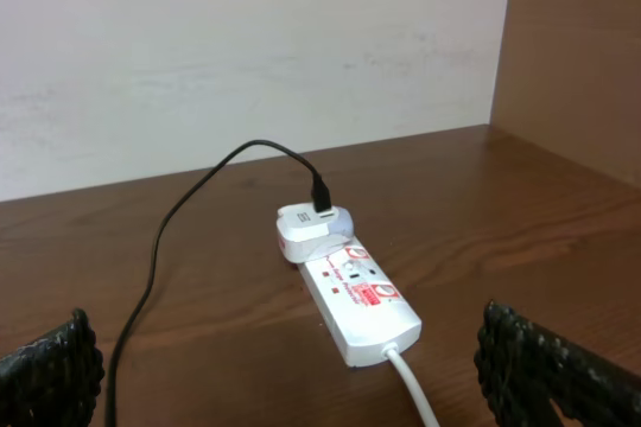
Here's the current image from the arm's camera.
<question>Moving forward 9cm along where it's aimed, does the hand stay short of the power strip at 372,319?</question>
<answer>yep</answer>
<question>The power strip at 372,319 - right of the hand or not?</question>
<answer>yep</answer>
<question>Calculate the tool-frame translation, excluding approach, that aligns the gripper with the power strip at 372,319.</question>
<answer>right: 6.7cm, down: 12.1cm</answer>
